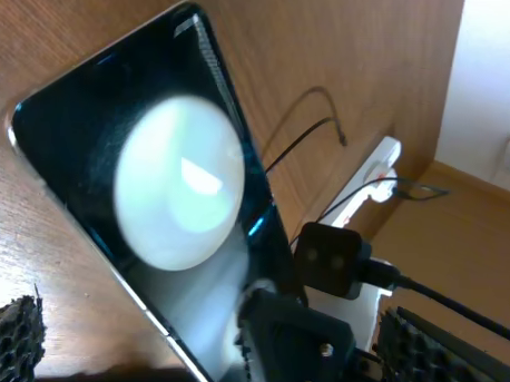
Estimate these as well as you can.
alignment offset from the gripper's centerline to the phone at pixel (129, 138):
left 2.3 cm, up 4.3 cm
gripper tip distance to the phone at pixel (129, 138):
5.5 cm
